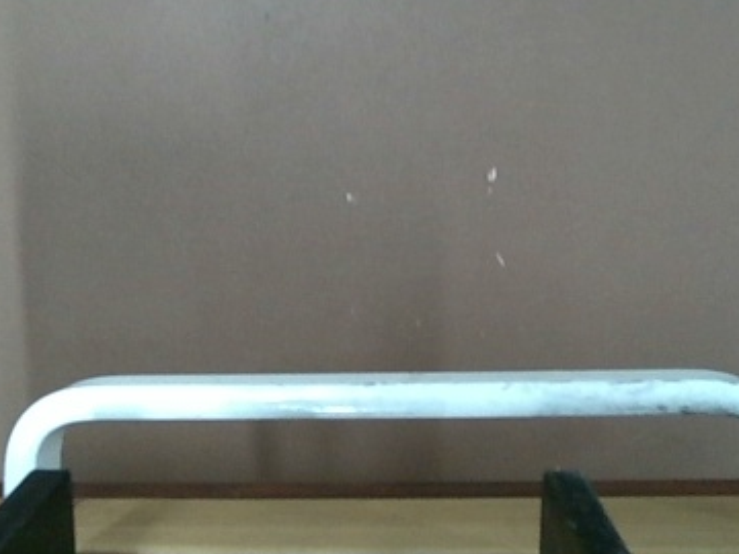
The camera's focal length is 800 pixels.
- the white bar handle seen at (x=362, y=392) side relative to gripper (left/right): Right.
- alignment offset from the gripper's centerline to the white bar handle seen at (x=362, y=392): Right 1.1 cm; up 2.1 cm.
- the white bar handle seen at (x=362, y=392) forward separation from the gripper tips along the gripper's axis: 1.8 cm.
